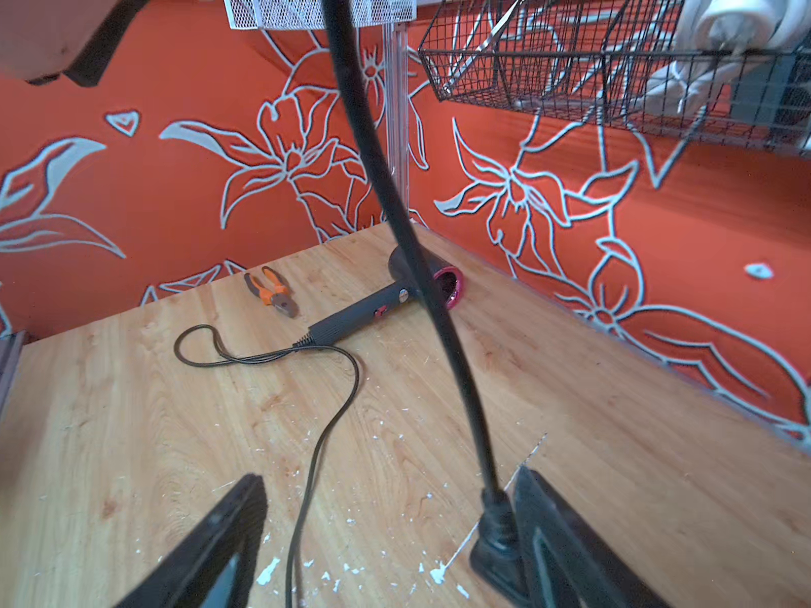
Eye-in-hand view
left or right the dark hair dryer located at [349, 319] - left
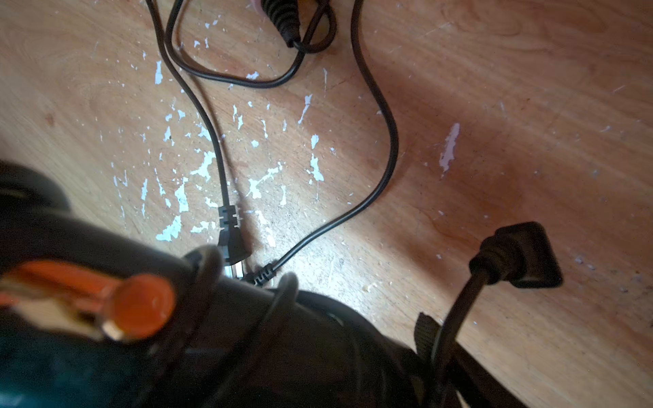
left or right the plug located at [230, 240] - left
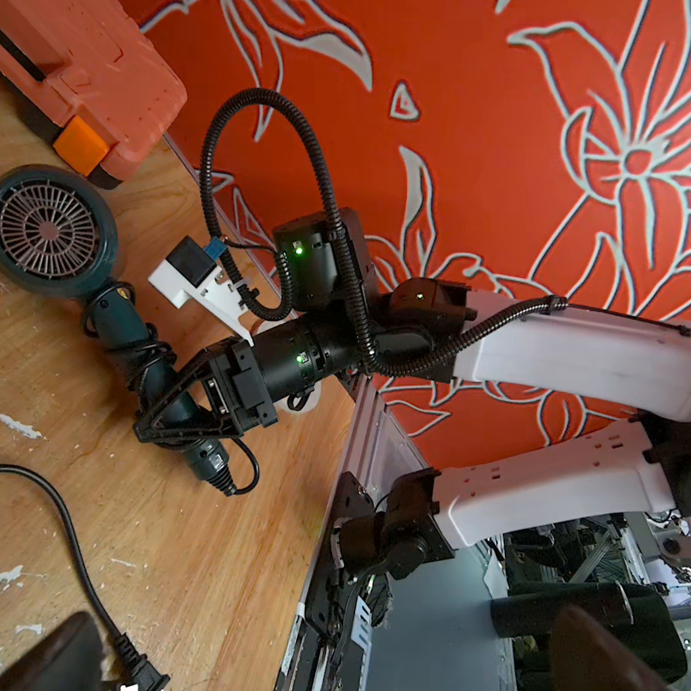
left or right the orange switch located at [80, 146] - left
